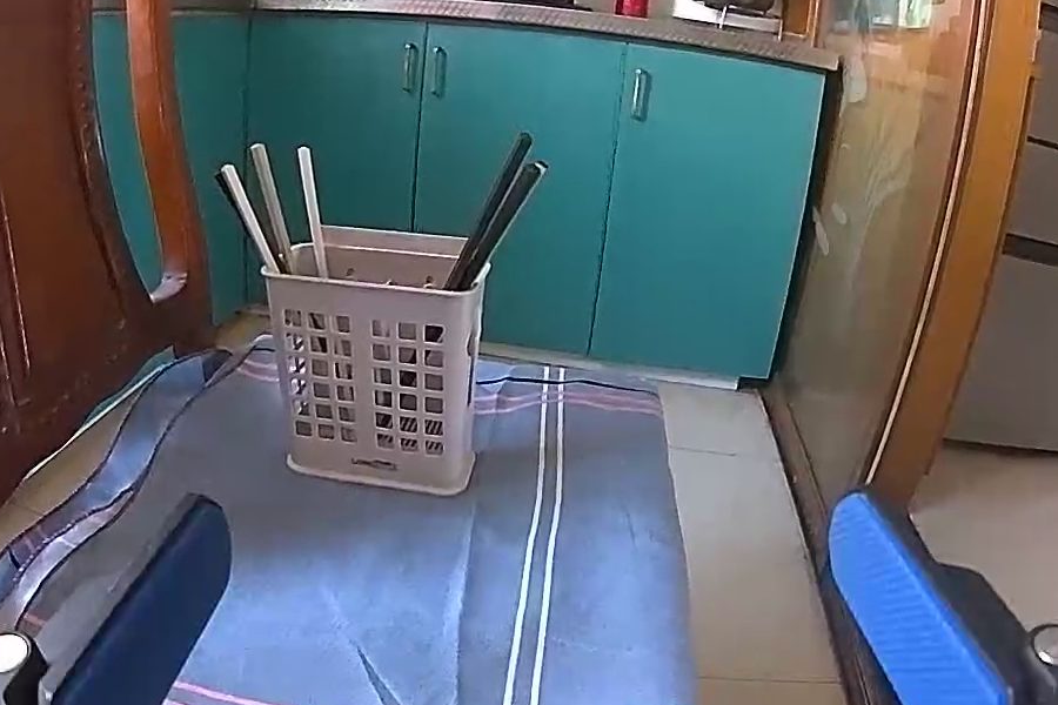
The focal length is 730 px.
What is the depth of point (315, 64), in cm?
150.4
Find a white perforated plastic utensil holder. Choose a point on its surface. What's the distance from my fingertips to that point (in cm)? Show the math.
Where the fingertips would meet: pixel (543, 491), depth ≈ 12.9 cm
White perforated plastic utensil holder: pixel (379, 353), depth ≈ 46.7 cm
Ahead = object depth − fingertip depth = 46.7 − 12.9 = 33.8 cm
Right of the fingertips ≈ -10.5 cm
Down from the fingertips ≈ 0.4 cm
Total distance = √(ahead² + right² + down²) = √(33.8² + (-10.5)² + 0.4²) = 35.4 cm
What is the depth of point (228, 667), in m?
0.32
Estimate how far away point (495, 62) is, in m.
1.46
